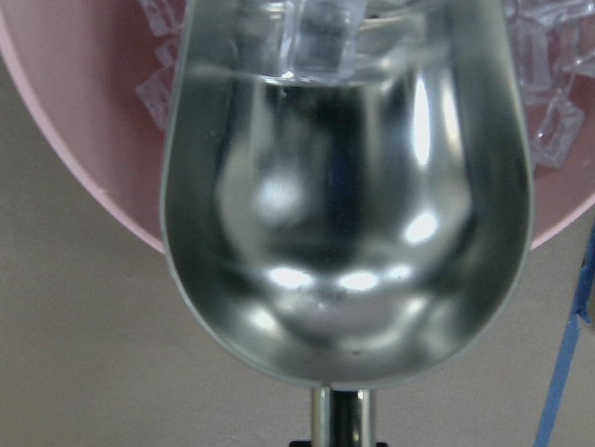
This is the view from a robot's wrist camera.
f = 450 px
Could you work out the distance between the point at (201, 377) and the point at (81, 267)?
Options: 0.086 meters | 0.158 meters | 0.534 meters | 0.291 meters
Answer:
0.086 meters
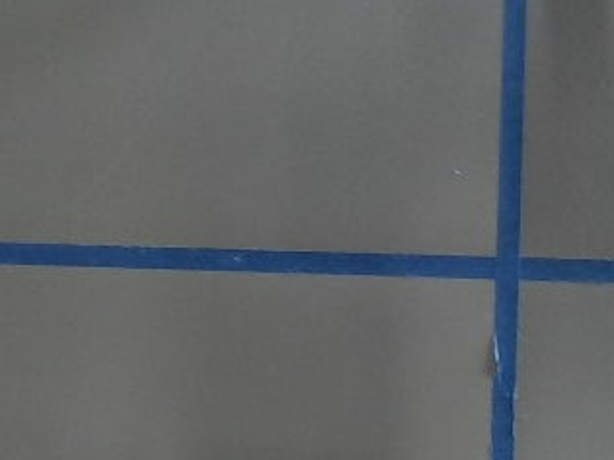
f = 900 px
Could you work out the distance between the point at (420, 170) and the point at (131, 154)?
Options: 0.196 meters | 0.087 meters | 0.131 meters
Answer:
0.131 meters
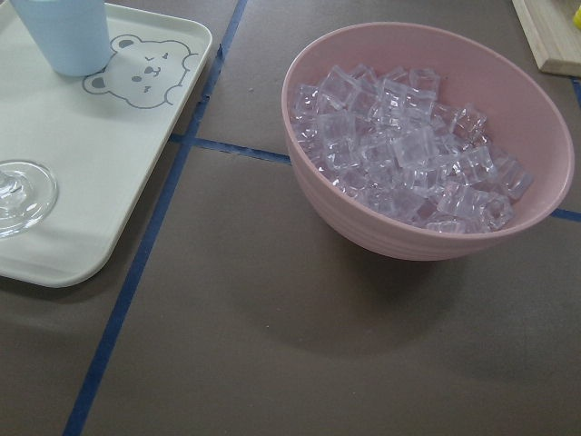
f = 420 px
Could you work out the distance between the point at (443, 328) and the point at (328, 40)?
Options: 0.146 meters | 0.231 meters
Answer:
0.231 meters
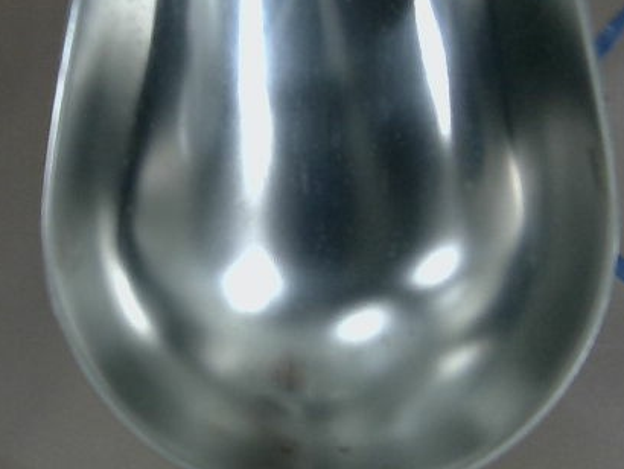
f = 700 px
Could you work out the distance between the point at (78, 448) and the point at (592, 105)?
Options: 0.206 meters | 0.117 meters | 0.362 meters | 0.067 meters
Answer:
0.362 meters
